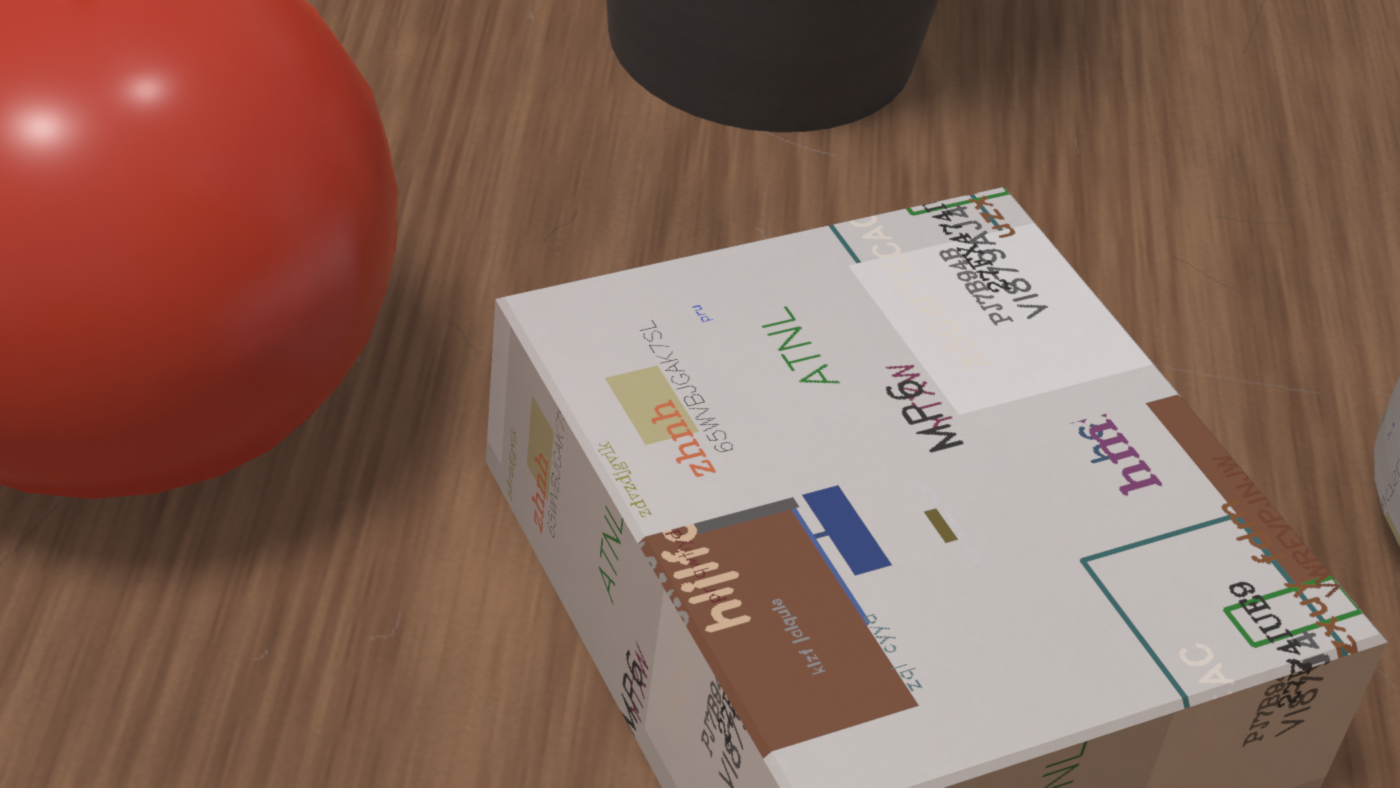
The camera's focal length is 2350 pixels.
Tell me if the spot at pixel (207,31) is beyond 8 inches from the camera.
Yes
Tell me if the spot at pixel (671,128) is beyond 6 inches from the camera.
Yes
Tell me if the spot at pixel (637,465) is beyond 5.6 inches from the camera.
Yes
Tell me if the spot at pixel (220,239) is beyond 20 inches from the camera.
No
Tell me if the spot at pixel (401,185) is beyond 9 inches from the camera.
Yes
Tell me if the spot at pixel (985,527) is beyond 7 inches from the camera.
Yes
